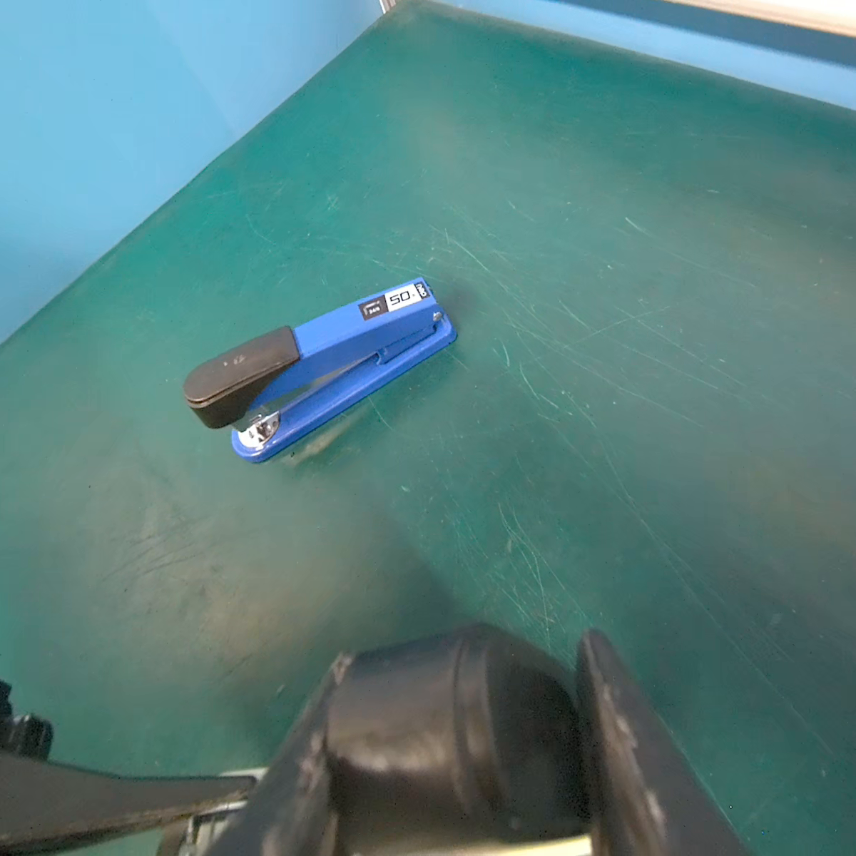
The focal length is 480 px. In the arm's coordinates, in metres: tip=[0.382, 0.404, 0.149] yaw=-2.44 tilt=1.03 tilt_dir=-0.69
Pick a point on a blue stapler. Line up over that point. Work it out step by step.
Blue stapler: at (274, 387)
Going straight down, the gripper lands at: (450, 667)
Offset right in the image ≈ -0.126 m
Offset up in the image ≈ 0.134 m
Image right, in the arm's axes = (cos(yaw), sin(yaw)) = (cos(-2.44), sin(-2.44)) = (-0.764, -0.645)
Image up, in the arm's axes = (-sin(yaw), cos(yaw)) = (0.645, -0.764)
Move = offset right · image right + offset up · image up = -0.126 · (-0.764, -0.645) + 0.134 · (0.645, -0.764) = (0.183, -0.021) m
Target = tip + move = (0.382, 0.404) + (0.183, -0.021) = (0.565, 0.383) m
Length of the move = √(0.183² + (-0.021)²) = 0.184 m
Lined up already (within 0.02 m)? 0.184 ≥ 0.02, so no
